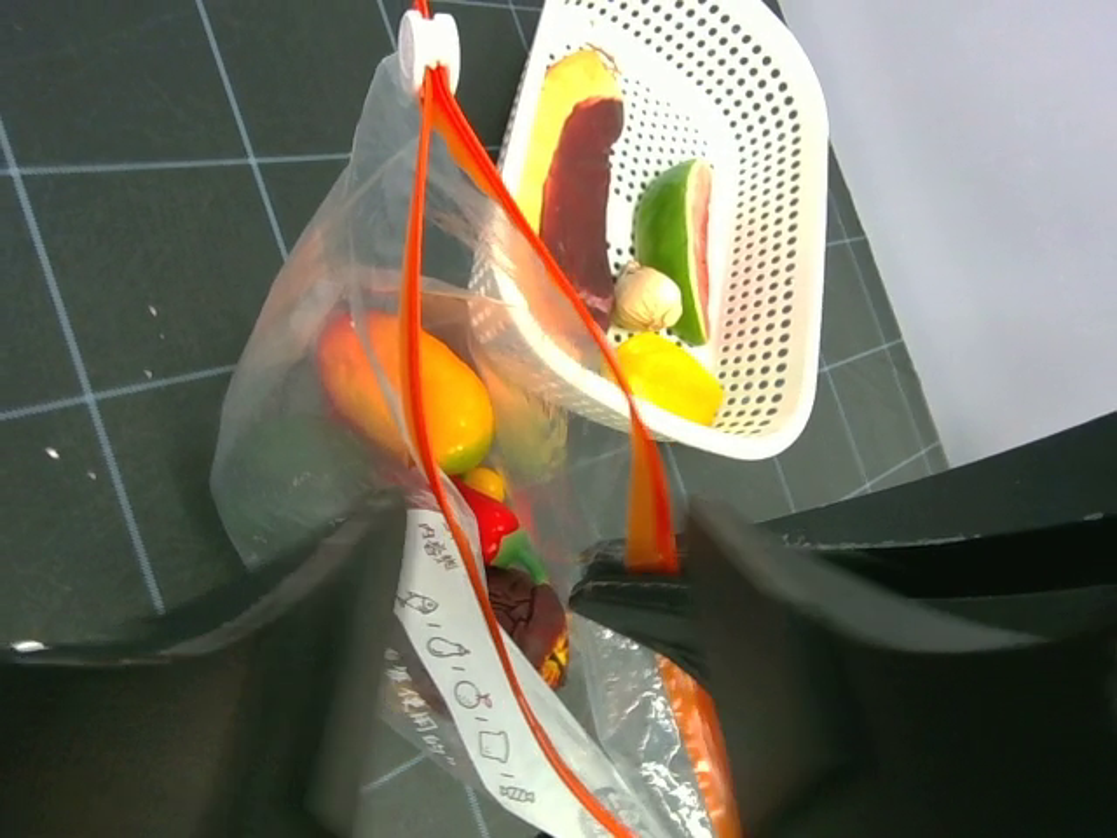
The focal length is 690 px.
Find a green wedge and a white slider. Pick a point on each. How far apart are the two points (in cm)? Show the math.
Green wedge: pixel (667, 229), depth ≈ 47.4 cm
White slider: pixel (428, 42), depth ≈ 13.2 cm
Offset in the image plane ≈ 11.6 cm
Depth offset = 47.4 − 13.2 = 34.2 cm
Total distance = √(offset in the image plane² + depth offset²) = √(11.6² + 34.2²) = 36.1 cm
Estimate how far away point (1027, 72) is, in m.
0.585
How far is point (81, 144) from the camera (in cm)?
32.1
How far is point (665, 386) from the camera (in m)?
0.426
